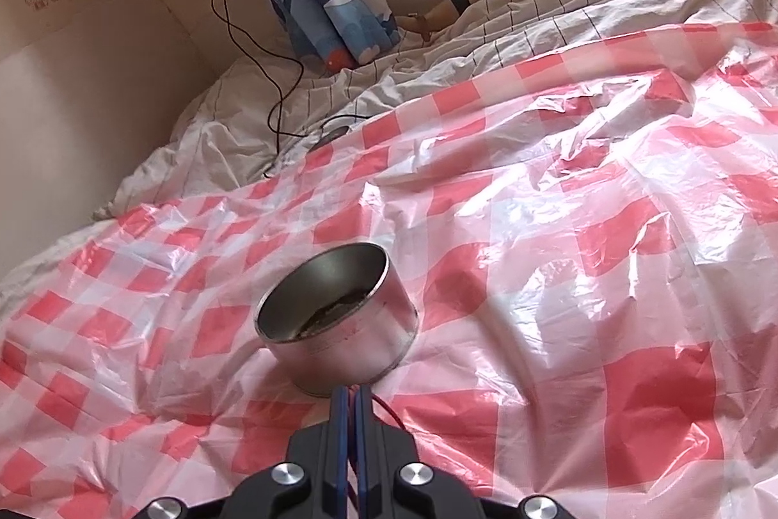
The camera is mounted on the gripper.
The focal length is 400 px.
Would a ruler show the metal tin at (343, 326) as wider than 4 cm? Answer yes or no. Answer: Yes
Estimate the distance between the camera and the plastic sheet at (617, 231). Answer: 18.4 cm
